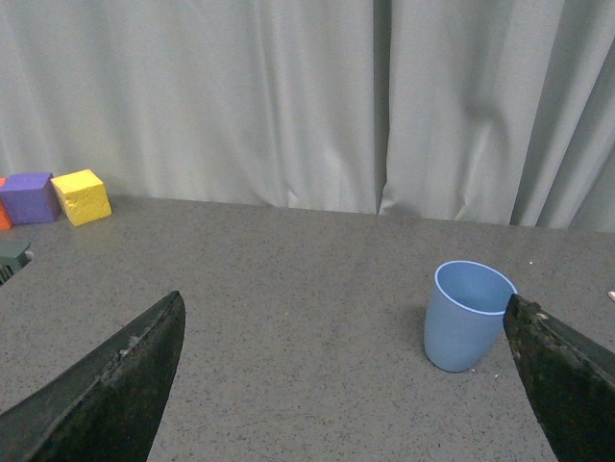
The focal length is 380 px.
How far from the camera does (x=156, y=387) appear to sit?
0.082 meters

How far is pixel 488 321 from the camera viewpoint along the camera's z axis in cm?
33.8

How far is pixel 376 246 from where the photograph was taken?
1.982 ft

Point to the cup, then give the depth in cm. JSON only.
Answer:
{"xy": [468, 314], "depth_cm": 33.9}

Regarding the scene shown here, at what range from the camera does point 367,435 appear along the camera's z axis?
0.347m

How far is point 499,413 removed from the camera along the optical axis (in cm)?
36.8

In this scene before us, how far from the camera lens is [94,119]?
0.624 m

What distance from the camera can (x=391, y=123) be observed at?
57.4 centimetres

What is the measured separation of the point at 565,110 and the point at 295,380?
542 millimetres

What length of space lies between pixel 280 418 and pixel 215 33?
19.81 inches

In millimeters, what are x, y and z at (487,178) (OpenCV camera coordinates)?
(296, -95, 626)

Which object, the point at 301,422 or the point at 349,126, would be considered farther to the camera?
the point at 349,126

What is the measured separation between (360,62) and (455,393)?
44.1cm

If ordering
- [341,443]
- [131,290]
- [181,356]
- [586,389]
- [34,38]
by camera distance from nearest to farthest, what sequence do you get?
1. [586,389]
2. [341,443]
3. [181,356]
4. [131,290]
5. [34,38]

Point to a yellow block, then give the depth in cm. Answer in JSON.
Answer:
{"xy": [82, 197], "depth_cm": 60.2}

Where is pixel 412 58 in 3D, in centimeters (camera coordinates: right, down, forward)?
(14.5, -24.4, 52.3)

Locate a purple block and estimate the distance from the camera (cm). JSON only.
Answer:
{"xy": [31, 197], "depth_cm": 59.2}

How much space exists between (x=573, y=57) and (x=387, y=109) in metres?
0.259

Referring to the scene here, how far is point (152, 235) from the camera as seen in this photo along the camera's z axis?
23.91 inches

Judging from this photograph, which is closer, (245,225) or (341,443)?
(341,443)
